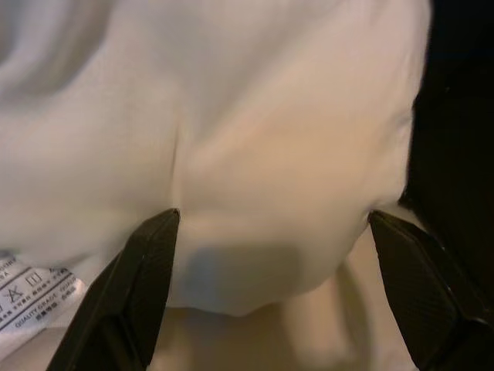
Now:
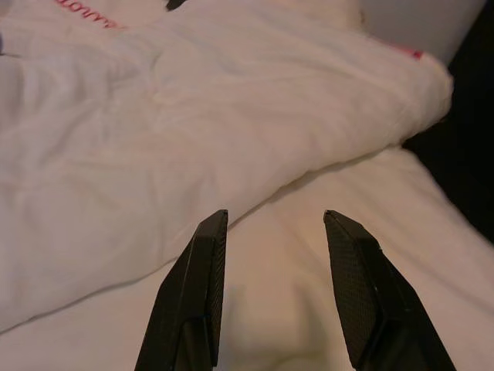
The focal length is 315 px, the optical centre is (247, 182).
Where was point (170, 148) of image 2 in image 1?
out of view
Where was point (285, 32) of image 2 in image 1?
out of view
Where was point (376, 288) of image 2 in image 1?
on the gripper
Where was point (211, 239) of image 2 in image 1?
on the gripper
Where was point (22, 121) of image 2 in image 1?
out of view
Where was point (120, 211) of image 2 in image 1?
out of view
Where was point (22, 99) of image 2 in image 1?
out of view
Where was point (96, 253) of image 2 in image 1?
out of view
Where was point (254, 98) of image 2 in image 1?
out of view
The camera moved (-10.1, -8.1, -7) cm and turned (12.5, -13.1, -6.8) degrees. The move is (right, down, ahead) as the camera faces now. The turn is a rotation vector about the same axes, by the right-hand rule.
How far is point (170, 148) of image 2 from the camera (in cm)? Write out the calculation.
Same point in image 1: out of view, so can't triangulate
Depth: about 28.2 cm
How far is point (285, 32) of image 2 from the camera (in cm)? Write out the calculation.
Same point in image 1: out of view, so can't triangulate
Depth: about 43.9 cm
